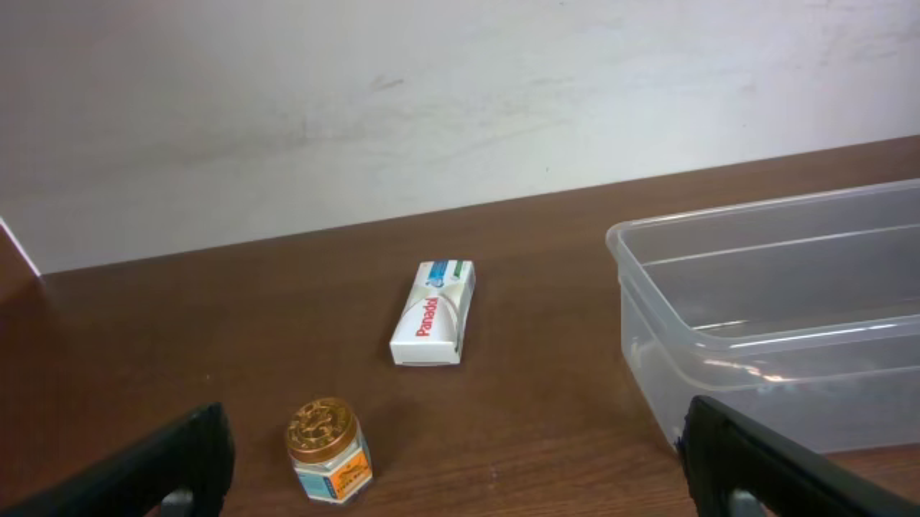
If the container at [771, 285] were slid sideways to the farther side edge of the photo, which edge would it reach, left or right?
(A) left (B) right
(A) left

Measuring sideways from the container at [771, 285], which edge of the frame, left or right, could a ruler reach in the shortest distance?
(A) right (B) left
(A) right

